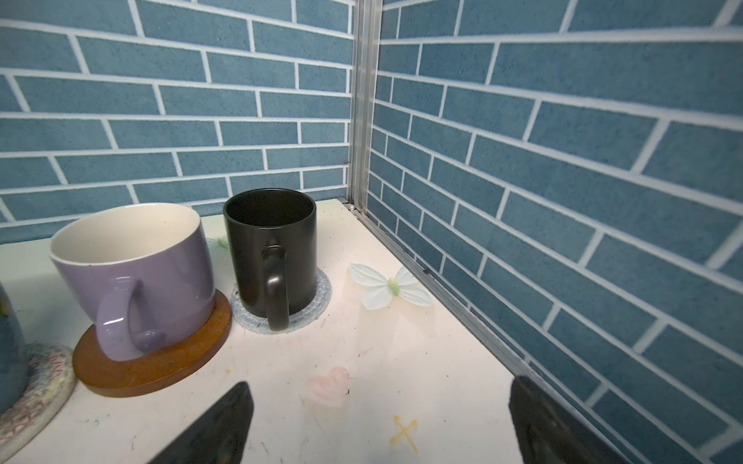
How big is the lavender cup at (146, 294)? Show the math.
Physical span ~ 11.6 cm
Edges: (114, 208), (166, 346)
Span in the image = sqrt((166 - 114)**2 + (346 - 208)**2) = 147 px
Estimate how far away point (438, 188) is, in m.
0.39
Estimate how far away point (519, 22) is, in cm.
25.0
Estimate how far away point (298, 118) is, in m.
0.46
